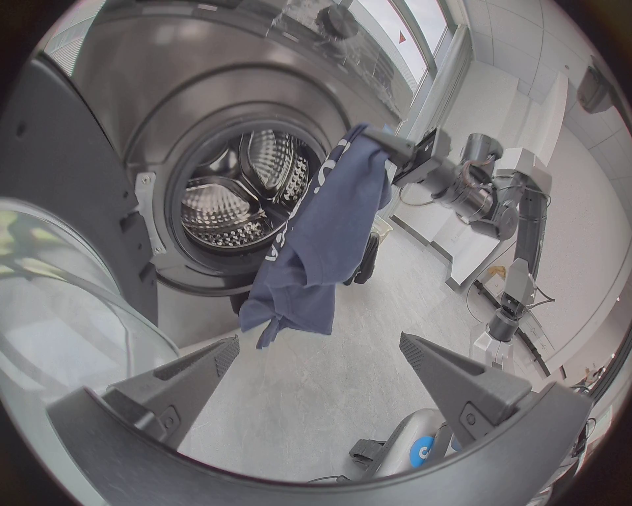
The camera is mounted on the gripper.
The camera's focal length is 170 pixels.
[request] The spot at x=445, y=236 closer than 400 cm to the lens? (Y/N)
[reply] Y.
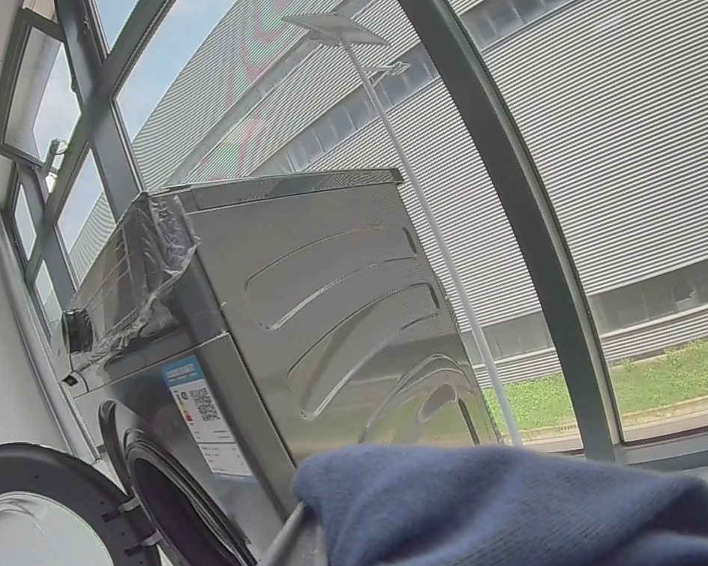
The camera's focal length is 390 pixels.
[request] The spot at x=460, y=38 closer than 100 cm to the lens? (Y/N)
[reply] Y.
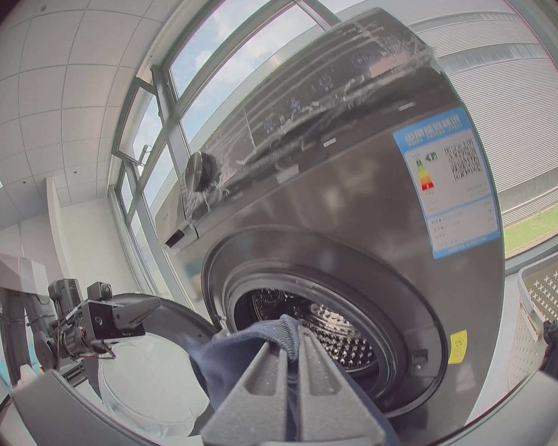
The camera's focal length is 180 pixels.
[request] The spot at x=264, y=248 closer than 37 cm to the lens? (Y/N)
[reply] Y.
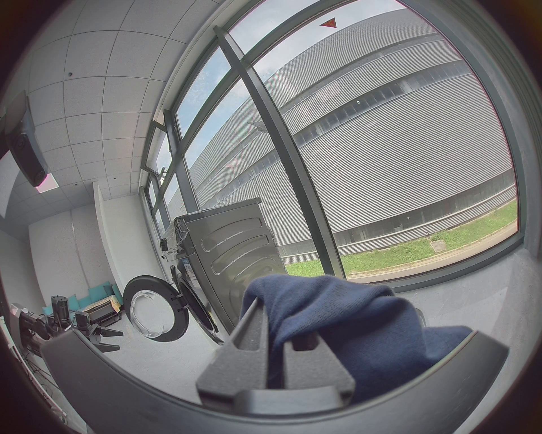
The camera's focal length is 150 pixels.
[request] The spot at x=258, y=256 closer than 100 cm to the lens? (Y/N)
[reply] Y.
